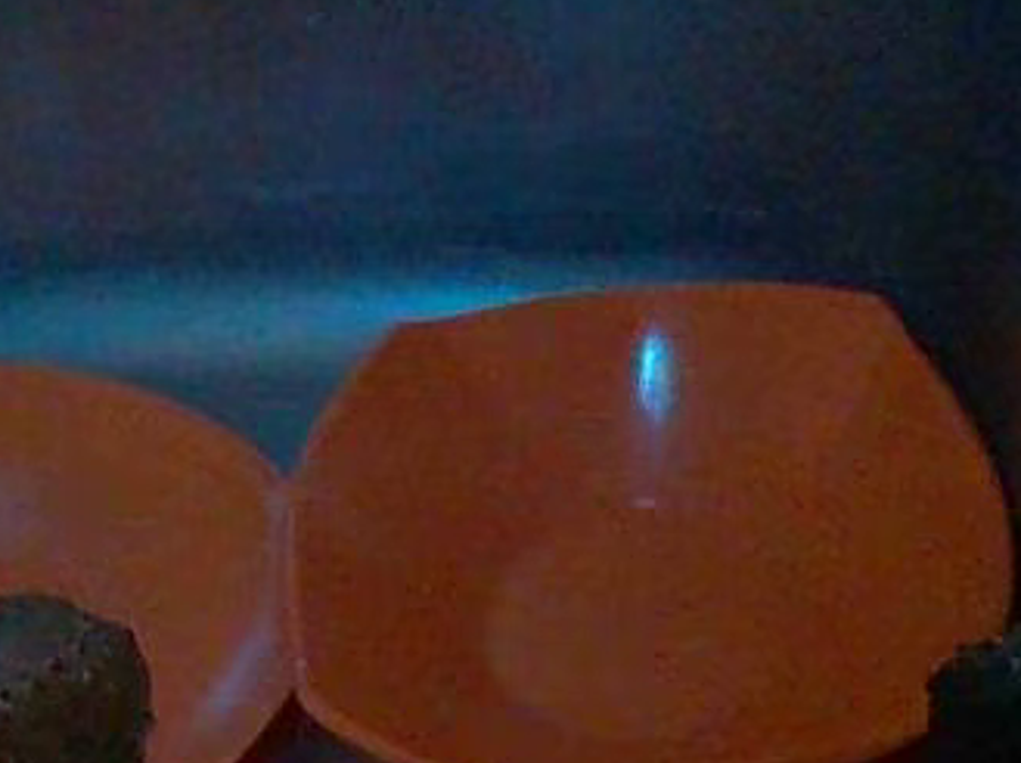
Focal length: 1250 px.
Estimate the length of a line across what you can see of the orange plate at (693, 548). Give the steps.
Physical size ≈ 18.0 cm
Endpoints: (293, 548), (1010, 548)
Apparent size = 1010 - 293 = 717 px
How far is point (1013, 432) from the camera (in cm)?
30.2
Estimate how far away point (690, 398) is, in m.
0.366
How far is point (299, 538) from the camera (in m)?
0.339
